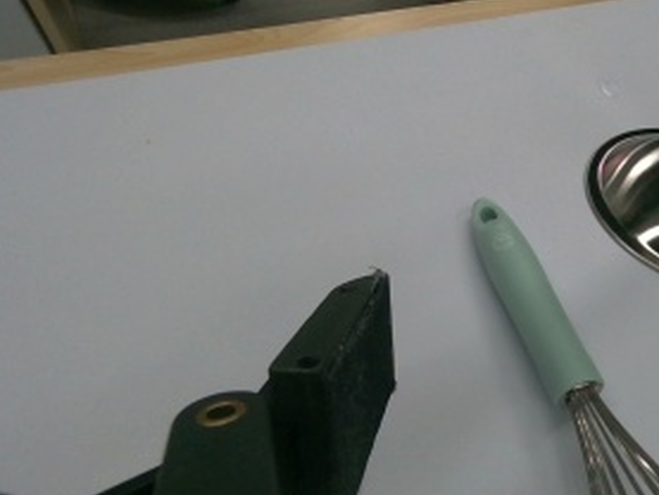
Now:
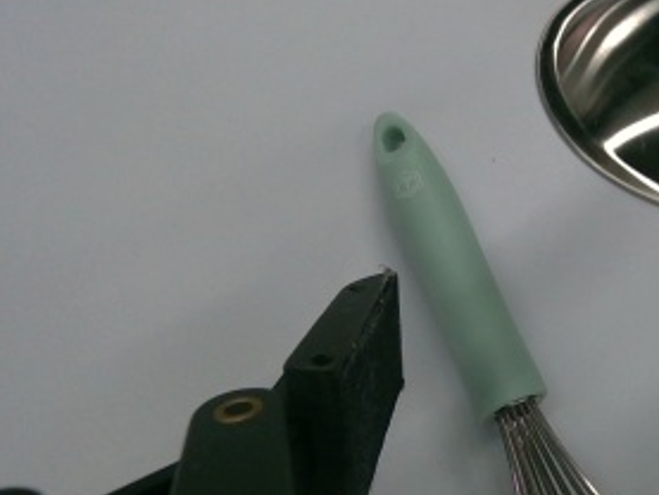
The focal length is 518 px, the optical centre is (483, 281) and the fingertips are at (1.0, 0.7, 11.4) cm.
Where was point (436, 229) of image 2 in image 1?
[523, 272]
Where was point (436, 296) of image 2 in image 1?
[521, 317]
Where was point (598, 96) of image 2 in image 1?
[631, 204]
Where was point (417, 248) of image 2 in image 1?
[507, 285]
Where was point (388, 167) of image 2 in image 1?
[484, 232]
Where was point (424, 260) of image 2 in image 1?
[513, 294]
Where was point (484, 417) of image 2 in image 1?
[555, 400]
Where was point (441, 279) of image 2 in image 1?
[525, 308]
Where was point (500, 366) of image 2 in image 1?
[567, 362]
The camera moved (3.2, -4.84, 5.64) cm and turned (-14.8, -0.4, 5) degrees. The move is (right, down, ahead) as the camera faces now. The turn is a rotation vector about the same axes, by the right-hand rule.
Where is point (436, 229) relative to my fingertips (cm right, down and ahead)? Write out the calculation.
In image 1: (523, 272)
Lens distortion: small
With the camera's turn undone = (523, 272) rotated by (14.8, 0.4, -5) degrees = (521, 131)
Shift in y = 131 - 229 = -98 px
Pixels from centre = 131 - 281 = -150 px
Depth = (focal length * move down - pixels from centre * move ahead) / shift = (518 * (-4.84) - (-150) * 5.64) / (-98) = (-2507.12 - (-846)) / (-98) = -1661.12 / (-98) = 17.0 cm
Right of the camera = (x - centre x) * depth / focal length = (436 - 483) * 17.0 / 518 = -1.5 cm
Down from the camera = (y - centre y) * depth / focal length = (229 - 281) * 17.0 / 518 = -1.7 cm
Offset = (right, down, depth) - fingertips = (-1.5, -1.7, 17.0) - (1.0, 0.7, 11.4) = (-2.5, -2.4, 5.6) cm
Between the fingers? no
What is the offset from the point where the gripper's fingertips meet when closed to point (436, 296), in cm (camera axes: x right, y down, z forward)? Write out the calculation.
In image 1: (521, 317)
Lens distortion: small
With the camera's turn undone = (521, 317) rotated by (14.8, 0.4, -5) degrees = (522, 178)
Shift in y = 178 - 296 = -118 px
Pixels from centre = 178 - 281 = -103 px
Depth = (focal length * move down - pixels from centre * move ahead) / shift = (518 * (-4.84) - (-103) * 5.64) / (-118) = (-2507.12 - (-580.92)) / (-118) = -1926.2 / (-118) = 16.3 cm
Right of the camera = (x - centre x) * depth / focal length = (436 - 483) * 16.3 / 518 = -1.5 cm
Down from the camera = (y - centre y) * depth / focal length = (296 - 281) * 16.3 / 518 = 0.5 cm
Offset = (right, down, depth) - fingertips = (-1.5, 0.5, 16.3) - (1.0, 0.7, 11.4) = (-2.5, -0.2, 4.9) cm
Between the fingers? no
